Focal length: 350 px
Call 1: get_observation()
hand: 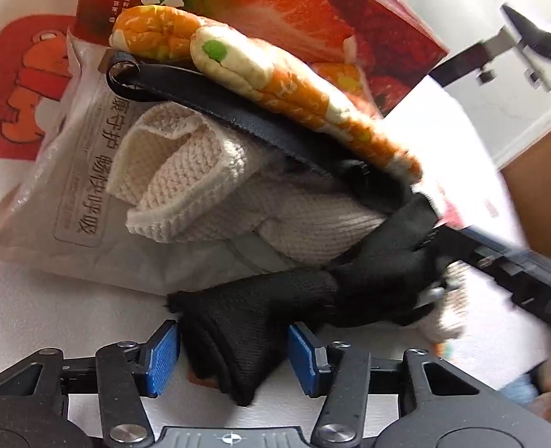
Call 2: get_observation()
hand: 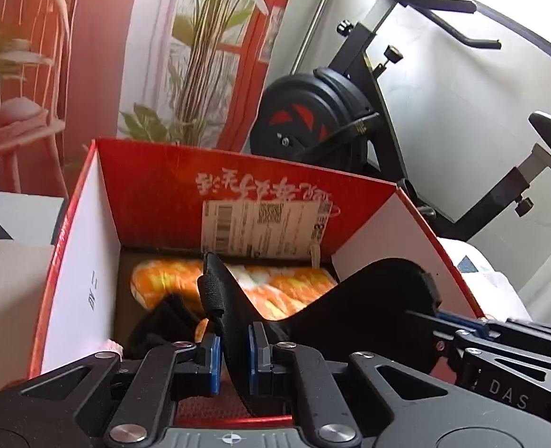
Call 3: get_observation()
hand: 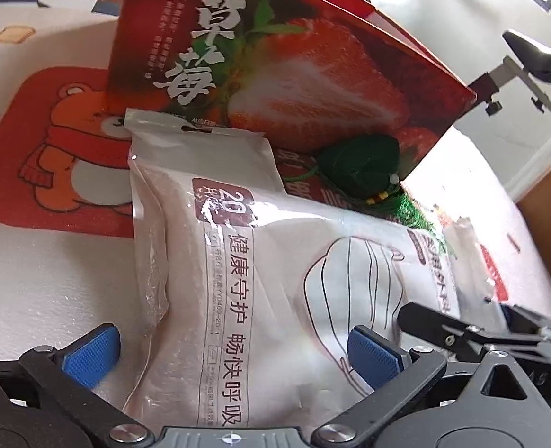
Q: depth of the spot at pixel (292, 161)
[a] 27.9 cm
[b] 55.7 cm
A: [a] 27.9 cm
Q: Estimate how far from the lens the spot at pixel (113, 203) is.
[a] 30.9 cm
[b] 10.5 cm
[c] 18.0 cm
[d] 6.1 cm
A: [c] 18.0 cm
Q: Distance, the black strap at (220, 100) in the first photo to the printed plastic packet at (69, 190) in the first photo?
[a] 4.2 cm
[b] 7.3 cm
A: [b] 7.3 cm
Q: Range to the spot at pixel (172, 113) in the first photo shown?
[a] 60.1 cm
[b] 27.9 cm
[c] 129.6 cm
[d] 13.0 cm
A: [d] 13.0 cm
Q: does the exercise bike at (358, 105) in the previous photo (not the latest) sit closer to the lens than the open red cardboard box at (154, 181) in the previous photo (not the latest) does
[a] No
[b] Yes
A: [a] No
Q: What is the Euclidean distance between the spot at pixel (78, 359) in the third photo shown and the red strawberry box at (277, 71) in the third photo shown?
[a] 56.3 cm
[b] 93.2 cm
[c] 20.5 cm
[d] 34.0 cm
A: [c] 20.5 cm
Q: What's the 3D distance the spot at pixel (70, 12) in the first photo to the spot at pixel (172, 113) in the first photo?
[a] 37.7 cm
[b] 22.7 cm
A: [b] 22.7 cm
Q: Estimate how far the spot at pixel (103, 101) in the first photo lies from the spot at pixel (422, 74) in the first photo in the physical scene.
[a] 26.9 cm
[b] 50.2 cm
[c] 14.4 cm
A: [a] 26.9 cm
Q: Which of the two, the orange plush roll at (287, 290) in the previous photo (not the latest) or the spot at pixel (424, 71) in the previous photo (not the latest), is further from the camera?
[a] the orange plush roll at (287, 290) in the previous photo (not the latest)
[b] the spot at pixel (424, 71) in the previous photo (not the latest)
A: [b] the spot at pixel (424, 71) in the previous photo (not the latest)
